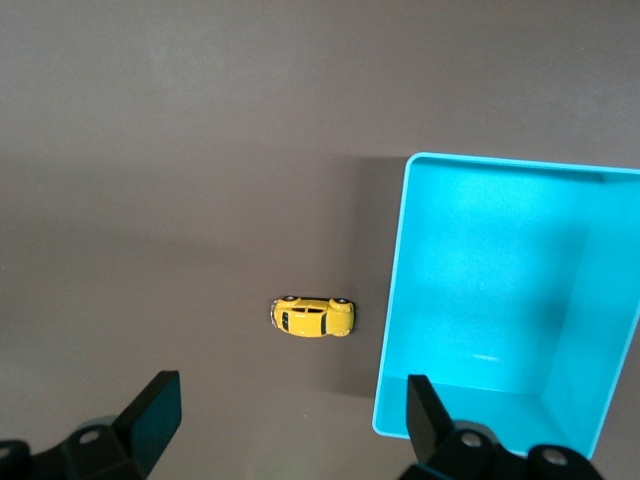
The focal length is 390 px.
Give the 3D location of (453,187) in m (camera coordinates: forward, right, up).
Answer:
(0.456, 0.155, 0.064)

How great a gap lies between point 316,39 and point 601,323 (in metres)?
0.432

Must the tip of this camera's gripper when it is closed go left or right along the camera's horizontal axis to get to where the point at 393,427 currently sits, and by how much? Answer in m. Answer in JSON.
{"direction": "right", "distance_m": 0.093}

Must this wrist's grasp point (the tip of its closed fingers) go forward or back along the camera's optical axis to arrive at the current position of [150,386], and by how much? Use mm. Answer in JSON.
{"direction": "back", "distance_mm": 30}

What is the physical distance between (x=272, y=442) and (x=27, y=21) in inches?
25.71

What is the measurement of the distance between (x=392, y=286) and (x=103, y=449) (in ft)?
1.022

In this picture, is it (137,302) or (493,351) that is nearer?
(493,351)

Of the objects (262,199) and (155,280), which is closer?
(262,199)

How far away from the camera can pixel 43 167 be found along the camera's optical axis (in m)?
0.514

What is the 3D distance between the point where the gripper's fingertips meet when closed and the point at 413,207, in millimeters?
343

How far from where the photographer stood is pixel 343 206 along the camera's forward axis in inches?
18.86

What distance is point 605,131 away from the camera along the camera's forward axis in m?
0.420

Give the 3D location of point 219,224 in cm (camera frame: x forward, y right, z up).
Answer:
(50.6, -13.5, 2.2)

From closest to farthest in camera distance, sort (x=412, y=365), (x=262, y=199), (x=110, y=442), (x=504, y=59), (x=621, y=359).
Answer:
(x=110, y=442)
(x=621, y=359)
(x=504, y=59)
(x=262, y=199)
(x=412, y=365)

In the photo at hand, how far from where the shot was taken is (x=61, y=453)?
0.328 ft

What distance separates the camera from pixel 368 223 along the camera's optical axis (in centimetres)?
48.1

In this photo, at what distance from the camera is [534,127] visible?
427 mm

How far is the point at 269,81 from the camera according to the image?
449mm

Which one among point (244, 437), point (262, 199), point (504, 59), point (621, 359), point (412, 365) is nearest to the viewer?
point (621, 359)

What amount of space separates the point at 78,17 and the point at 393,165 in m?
0.413

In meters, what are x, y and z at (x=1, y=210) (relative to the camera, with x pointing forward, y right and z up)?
(0.540, -0.452, 0.044)

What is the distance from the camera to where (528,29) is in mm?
403

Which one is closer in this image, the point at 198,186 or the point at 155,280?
the point at 198,186

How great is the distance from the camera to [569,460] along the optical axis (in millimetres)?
93

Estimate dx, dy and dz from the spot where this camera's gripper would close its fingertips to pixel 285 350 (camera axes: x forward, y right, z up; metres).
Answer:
(0.382, -0.041, -0.094)

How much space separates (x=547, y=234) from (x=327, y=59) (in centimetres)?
32.8

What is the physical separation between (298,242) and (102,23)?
1.148 feet
